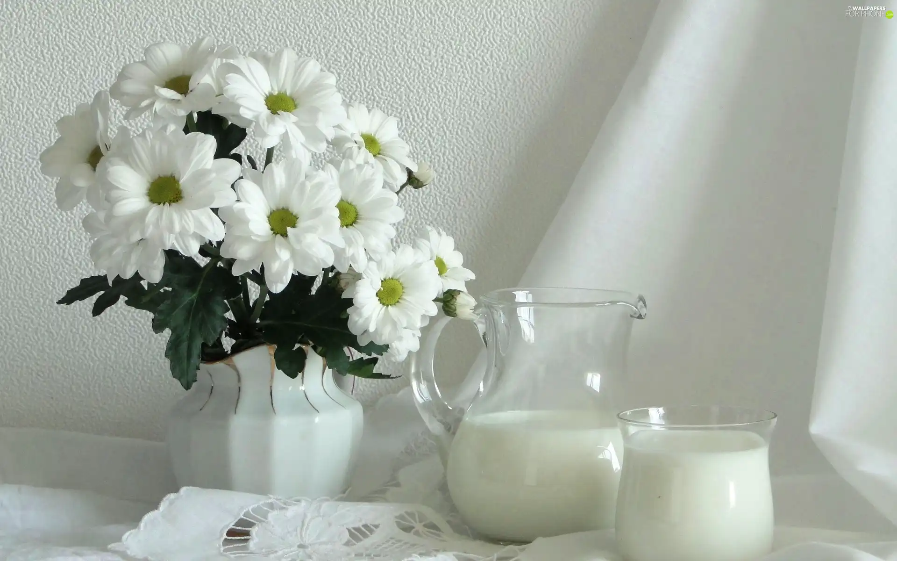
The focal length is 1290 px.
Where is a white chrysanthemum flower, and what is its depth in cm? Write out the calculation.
Position in the image: (169, 190)
Endpoints: (105, 186), (234, 193)
Size in the image = sqrt((234 - 105)^2 + (193 - 186)^2) = 129 px
Real size ≈ 6.4 cm
Depth = focal length * real size / size in the image = 1290 * 6.4 / 129 = 64.0 cm
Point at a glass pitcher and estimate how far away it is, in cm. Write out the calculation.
Position in the image: (536, 412)
Endpoints: (507, 541), (562, 288)
Size in the image = sqrt((562 - 507)^2 + (541 - 288)^2) = 259 px
Real size ≈ 14.1 cm
Depth = focal length * real size / size in the image = 1290 * 14.1 / 259 = 70.2 cm
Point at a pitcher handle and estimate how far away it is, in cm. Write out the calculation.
Position in the image: (430, 389)
Endpoints: (440, 312), (442, 460)
Size in the image = sqrt((442 - 440)^2 + (460 - 312)^2) = 148 px
Real size ≈ 8.7 cm
Depth = focal length * real size / size in the image = 1290 * 8.7 / 148 = 75.8 cm
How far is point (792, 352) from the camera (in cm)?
87.6
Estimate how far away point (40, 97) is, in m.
0.94
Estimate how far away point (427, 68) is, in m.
0.95
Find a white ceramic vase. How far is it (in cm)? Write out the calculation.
Position in the image: (266, 428)
Endpoints: (168, 423), (360, 434)
Size in the image = sqrt((360 - 168)^2 + (434 - 423)^2) = 192 px
Real size ≈ 10.8 cm
Depth = focal length * real size / size in the image = 1290 * 10.8 / 192 = 72.6 cm
